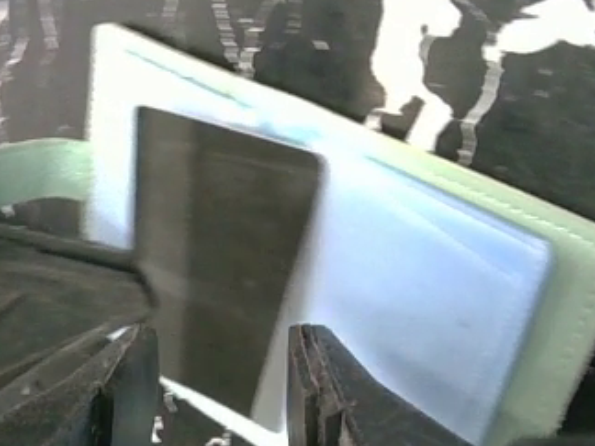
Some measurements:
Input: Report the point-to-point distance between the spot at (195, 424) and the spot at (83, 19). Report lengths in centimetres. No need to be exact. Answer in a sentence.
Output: I get 14 cm.
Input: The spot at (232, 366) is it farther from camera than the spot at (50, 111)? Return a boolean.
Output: False
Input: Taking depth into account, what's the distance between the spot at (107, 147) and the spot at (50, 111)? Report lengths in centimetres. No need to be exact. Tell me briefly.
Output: About 4 cm.
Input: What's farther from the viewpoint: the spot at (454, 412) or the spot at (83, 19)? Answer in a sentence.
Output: I'd go with the spot at (83, 19).
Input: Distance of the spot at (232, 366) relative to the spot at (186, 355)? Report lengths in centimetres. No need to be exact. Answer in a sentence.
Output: My estimate is 2 cm.
